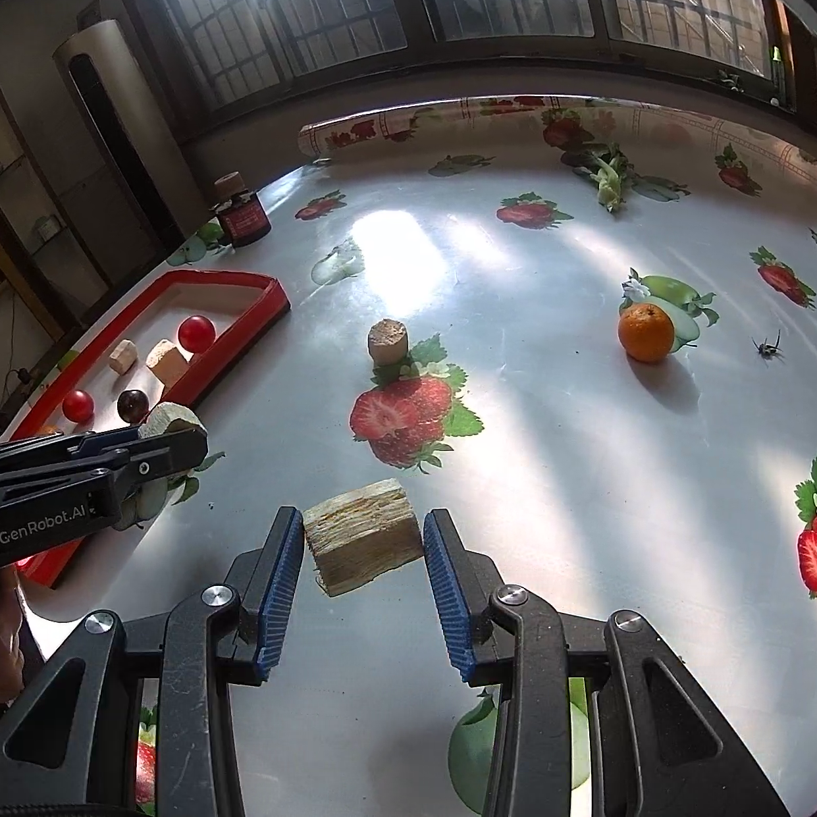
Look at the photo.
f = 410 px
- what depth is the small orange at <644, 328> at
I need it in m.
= 0.182
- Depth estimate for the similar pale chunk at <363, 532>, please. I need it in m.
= 0.113
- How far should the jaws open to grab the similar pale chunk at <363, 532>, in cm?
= 3.2
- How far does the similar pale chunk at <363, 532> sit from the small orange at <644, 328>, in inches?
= 7.5
